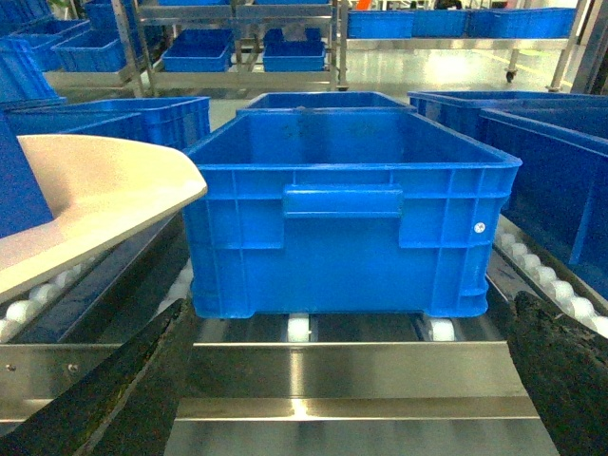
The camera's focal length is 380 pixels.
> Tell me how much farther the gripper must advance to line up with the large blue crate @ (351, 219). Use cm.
The fingertips would draw level with the large blue crate @ (351, 219) after a forward move of 23.1 cm.
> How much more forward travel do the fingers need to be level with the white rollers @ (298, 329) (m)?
Counting only the direction the gripper points, the white rollers @ (298, 329) is ahead of the jaw tips by 0.217 m.
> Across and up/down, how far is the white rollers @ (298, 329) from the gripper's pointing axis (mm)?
To line the gripper up with the white rollers @ (298, 329) in its own frame, it should move 25 mm left and 211 mm down.
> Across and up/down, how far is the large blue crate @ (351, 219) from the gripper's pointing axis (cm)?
To center the large blue crate @ (351, 219) on the tool axis, the gripper moves 2.4 cm right and 9.0 cm down.
